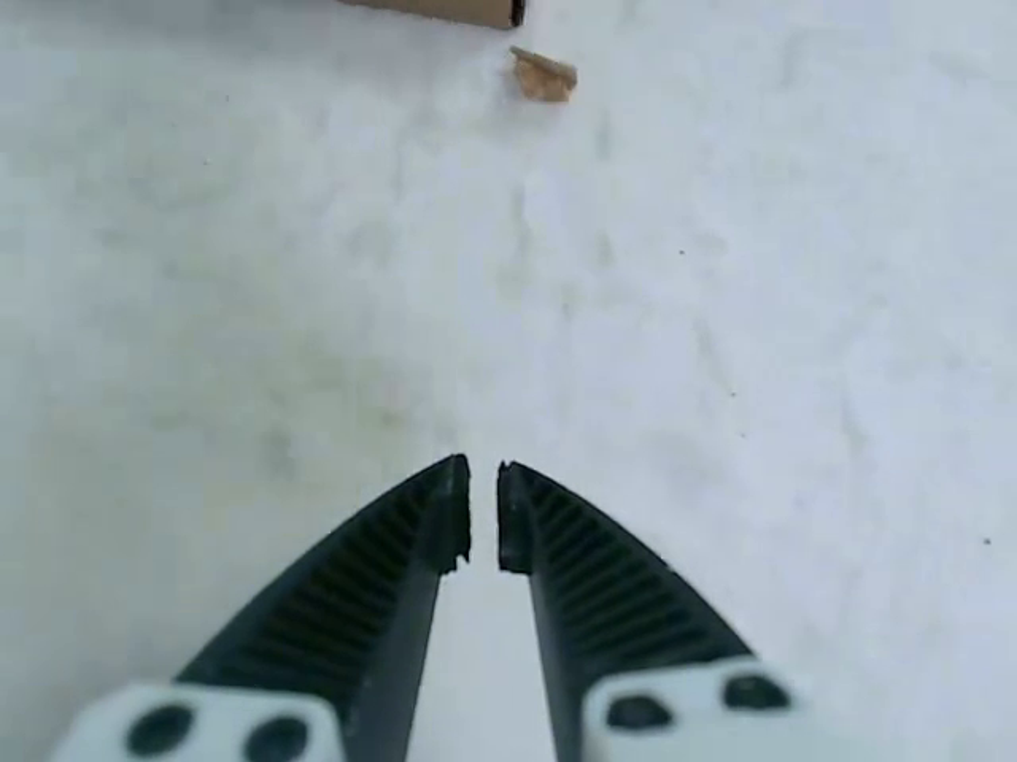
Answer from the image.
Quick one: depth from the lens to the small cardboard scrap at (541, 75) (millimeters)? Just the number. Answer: 205
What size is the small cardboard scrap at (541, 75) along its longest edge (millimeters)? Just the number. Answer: 18
